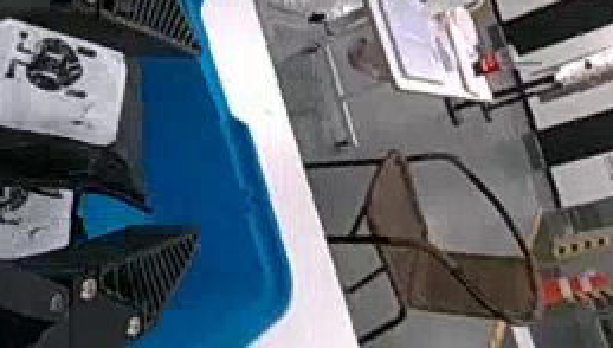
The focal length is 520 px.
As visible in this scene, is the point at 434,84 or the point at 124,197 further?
the point at 434,84

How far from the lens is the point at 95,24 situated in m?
0.153

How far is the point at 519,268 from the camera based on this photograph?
1.614 metres

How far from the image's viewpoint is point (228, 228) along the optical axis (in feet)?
1.063

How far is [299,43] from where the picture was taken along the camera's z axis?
1.228m

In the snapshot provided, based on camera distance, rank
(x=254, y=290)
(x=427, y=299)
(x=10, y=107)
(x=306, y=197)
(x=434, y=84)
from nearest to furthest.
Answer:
(x=10, y=107), (x=254, y=290), (x=306, y=197), (x=434, y=84), (x=427, y=299)

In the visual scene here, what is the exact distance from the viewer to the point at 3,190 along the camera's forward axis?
22.2cm

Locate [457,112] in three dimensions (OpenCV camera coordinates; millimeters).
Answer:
(1438, -582, 4706)

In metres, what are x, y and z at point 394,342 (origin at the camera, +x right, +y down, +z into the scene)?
(0.396, 0.744, 2.306)

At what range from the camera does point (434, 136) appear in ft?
12.899

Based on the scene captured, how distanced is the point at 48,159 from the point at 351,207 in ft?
6.950

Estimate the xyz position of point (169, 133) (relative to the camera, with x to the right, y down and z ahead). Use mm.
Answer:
(-84, -26, 334)

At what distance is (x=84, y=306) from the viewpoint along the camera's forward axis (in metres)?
0.137

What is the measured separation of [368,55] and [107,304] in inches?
57.08

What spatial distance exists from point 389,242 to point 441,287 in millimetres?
424

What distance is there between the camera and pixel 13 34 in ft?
0.692

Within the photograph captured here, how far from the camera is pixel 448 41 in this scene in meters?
1.548

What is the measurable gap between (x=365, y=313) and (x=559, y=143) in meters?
7.958

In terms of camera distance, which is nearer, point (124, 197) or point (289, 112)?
point (124, 197)

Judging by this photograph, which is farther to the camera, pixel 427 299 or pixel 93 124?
pixel 427 299

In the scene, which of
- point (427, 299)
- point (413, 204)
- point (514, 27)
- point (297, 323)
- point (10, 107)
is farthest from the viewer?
point (514, 27)

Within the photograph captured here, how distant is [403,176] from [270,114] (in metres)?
1.255

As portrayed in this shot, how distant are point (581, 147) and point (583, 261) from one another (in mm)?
2486
